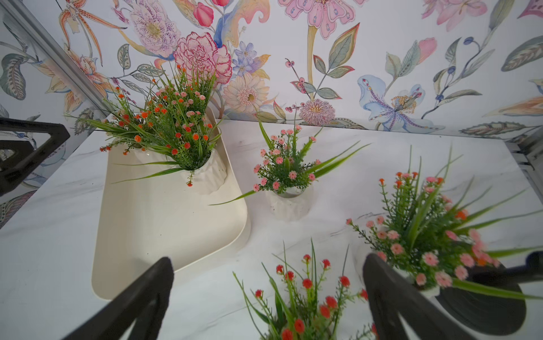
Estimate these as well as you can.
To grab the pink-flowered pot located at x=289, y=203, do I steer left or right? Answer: Easy: right.
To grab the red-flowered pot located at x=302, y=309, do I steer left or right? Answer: Easy: right.
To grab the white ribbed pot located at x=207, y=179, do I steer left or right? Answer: Easy: left.
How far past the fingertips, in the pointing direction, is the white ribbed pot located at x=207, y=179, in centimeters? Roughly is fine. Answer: Roughly 27 centimeters ahead of the tips.
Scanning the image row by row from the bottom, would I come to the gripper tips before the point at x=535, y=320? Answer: Nope.
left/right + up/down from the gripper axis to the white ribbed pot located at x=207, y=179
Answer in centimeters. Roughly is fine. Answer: The sideways and vertical offset from the gripper's axis to the white ribbed pot located at x=207, y=179 is 12 centimeters to the left and 11 centimeters down.
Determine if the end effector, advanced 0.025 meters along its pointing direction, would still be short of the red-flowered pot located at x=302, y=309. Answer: Yep.
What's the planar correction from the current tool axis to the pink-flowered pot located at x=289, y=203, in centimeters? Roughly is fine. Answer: Move the gripper 4 centimeters to the right and 11 centimeters down.
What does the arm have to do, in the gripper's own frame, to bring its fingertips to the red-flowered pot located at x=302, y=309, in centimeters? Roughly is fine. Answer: In gripper coordinates, the offset from the fingertips to the red-flowered pot located at x=302, y=309 is 4 centimeters to the right, 11 centimeters down and 4 centimeters forward.
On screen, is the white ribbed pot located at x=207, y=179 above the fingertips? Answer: Yep.
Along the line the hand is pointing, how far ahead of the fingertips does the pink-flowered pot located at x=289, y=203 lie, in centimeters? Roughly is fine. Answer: 19 centimeters from the fingertips.
